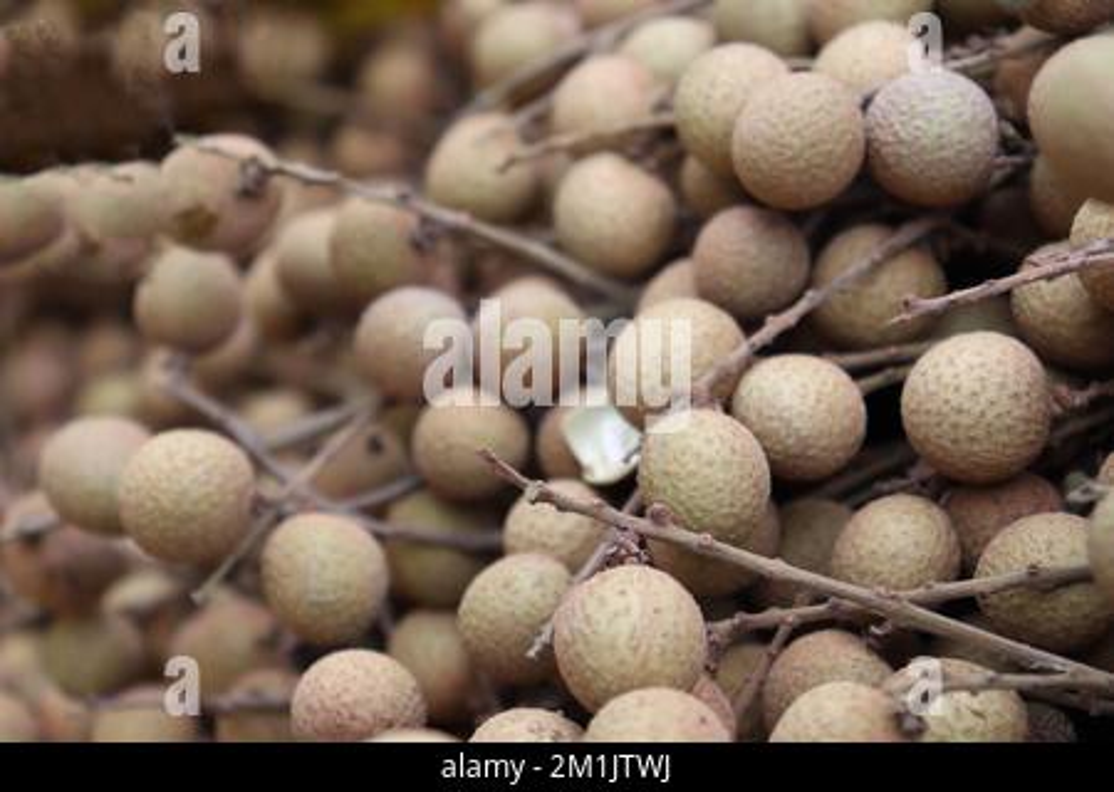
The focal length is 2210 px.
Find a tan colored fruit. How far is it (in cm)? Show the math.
Position in the image: (976, 407)
Opposite edges: (956, 337), (998, 481)
Size in pixels = √((998 − 956)² + (481 − 337)²) = 150 px
Real size ≈ 2.5 cm
Depth = focal length × real size / size in pixels = 2210 × 2.5 / 150 = 36.8 cm
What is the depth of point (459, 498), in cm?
43.0
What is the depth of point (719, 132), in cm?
41.4
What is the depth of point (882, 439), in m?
0.416
